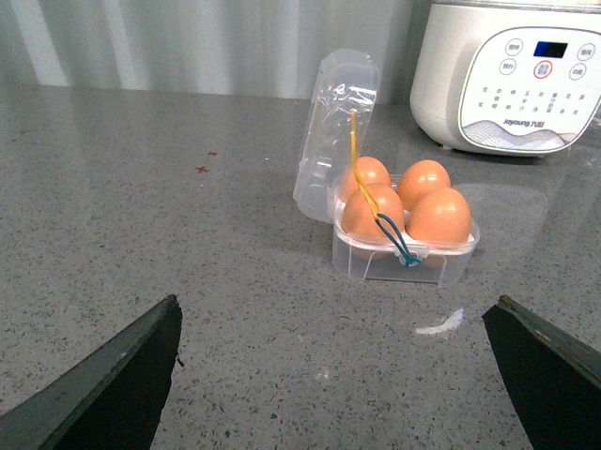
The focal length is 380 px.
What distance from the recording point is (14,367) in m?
0.193

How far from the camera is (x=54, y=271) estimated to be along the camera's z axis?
25.6 cm

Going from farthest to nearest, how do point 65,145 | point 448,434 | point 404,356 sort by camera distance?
1. point 65,145
2. point 404,356
3. point 448,434

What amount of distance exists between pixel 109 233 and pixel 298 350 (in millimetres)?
187

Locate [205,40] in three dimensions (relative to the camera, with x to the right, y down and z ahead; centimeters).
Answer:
(-16.9, -34.0, 66.4)

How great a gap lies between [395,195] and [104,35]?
26.20 inches

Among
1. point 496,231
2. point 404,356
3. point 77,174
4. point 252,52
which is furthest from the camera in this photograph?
point 252,52

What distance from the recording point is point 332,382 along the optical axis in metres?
0.194

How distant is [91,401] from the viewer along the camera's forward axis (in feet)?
0.208

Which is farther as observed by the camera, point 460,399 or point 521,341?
point 460,399

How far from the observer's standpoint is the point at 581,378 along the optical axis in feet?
0.234

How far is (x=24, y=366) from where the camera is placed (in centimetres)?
19.3

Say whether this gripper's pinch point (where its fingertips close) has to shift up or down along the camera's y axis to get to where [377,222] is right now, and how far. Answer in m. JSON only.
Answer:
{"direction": "up", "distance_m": 0.027}

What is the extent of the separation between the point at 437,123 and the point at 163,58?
50.3 cm

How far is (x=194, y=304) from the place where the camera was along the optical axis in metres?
0.237

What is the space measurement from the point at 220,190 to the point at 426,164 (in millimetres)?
195

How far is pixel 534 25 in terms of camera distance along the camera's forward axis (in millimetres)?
383

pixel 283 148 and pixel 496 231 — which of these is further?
pixel 283 148

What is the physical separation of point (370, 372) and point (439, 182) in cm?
15.7

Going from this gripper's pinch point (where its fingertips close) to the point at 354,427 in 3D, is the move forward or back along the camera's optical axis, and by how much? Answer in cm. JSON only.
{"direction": "forward", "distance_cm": 7.2}

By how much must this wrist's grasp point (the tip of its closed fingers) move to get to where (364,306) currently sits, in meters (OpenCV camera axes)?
(0.033, 0.027, 0.141)

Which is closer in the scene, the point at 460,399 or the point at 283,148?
the point at 460,399

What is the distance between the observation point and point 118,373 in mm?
70

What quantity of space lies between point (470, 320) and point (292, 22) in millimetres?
595

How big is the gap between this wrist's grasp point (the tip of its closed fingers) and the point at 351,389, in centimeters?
10.8

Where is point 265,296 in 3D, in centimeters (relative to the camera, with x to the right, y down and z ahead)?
(-2.3, 4.3, 24.6)

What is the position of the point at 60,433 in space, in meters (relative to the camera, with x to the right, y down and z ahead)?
(-0.037, 0.031, 0.057)
